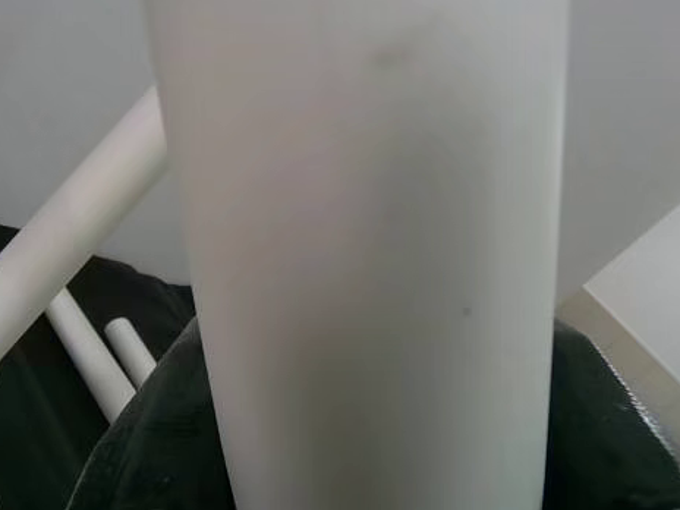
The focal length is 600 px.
<question>what is distance of the point at (261, 126) to the camera
Report lengths in cm. Number only.</question>
<answer>5.9</answer>
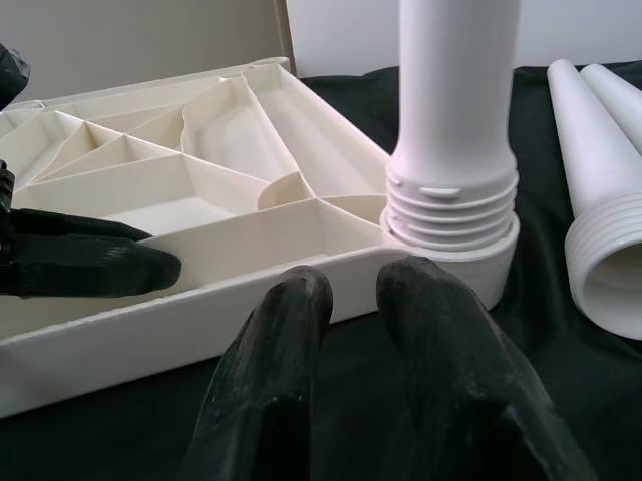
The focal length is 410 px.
<question>what is distance of the point at (72, 192) to the camera
Report lengths in cm. Number only.</question>
<answer>24.7</answer>
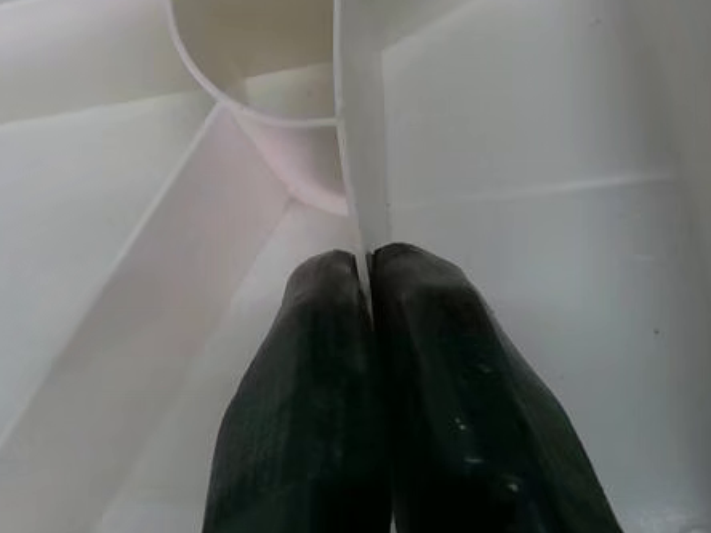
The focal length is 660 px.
<question>what is distance of the point at (554, 261) to the camera
Report lengths in cm. Number only.</question>
<answer>11.6</answer>
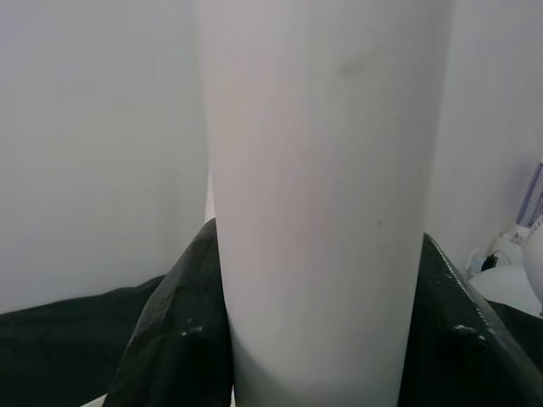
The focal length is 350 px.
<question>what is distance of the point at (377, 375) to the camera
Report lengths in cm. Number only.</question>
<answer>6.1</answer>
